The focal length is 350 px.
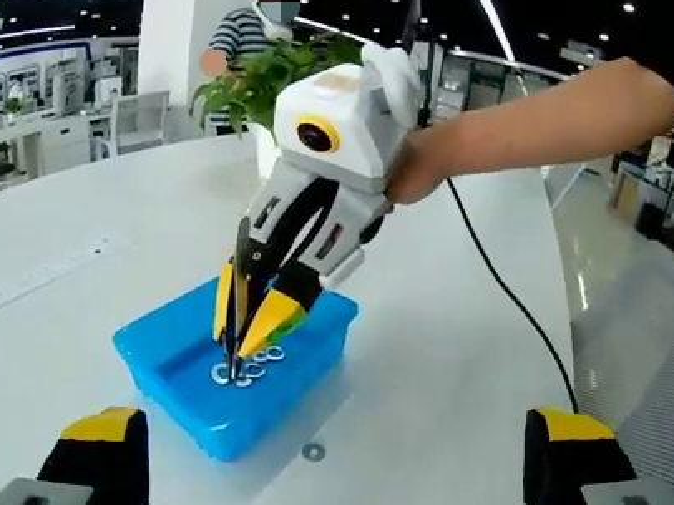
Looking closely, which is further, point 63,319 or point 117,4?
point 117,4

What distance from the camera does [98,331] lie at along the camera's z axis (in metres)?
0.282

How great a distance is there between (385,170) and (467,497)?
224 mm

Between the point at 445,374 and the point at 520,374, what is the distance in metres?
0.083

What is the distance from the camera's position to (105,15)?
3.628 meters

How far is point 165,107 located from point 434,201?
2.353 m

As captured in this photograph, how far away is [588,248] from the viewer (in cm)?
277.2

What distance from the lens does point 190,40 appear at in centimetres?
257.4

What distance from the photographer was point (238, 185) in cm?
71.5

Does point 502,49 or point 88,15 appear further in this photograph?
point 502,49

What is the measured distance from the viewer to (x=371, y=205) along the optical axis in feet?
0.714

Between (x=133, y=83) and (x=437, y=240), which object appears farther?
(x=133, y=83)

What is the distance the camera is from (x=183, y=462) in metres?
0.189

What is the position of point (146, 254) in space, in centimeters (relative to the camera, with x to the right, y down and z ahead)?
(-25.5, 0.3, 42.3)

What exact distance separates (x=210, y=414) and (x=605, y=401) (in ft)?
1.204

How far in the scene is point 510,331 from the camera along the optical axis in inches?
14.27

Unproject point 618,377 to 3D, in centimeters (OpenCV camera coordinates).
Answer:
(29.4, 12.9, 26.0)

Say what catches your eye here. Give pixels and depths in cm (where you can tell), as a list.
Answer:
- washers (248, 371)
- container (180, 377): 25.2 cm
